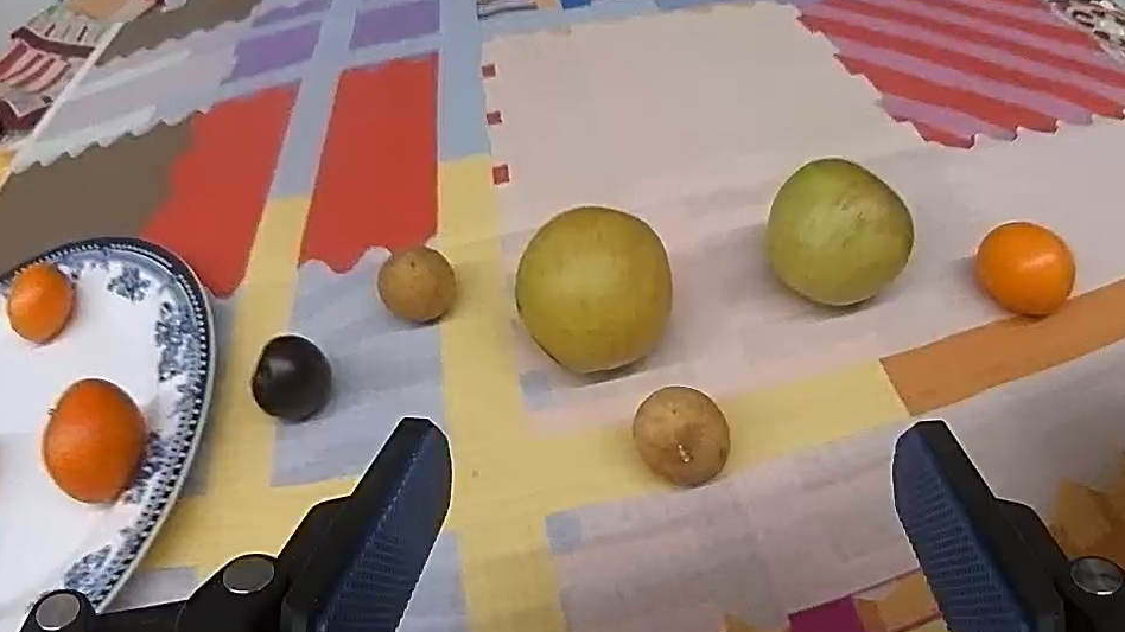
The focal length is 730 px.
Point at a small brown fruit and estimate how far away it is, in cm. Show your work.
Position in the image: (682, 438)
Edge pixels: (645, 399), (718, 472)
Apparent span = sqrt((718 - 645)**2 + (472 - 399)**2) = 103 px
Physical span ~ 2.8 cm
Distance = focal length * physical span / apparent span = 730 * 2.8 / 103 = 19.8 cm
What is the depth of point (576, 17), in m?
0.434
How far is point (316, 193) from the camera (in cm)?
30.6
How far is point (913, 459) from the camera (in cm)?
10.7
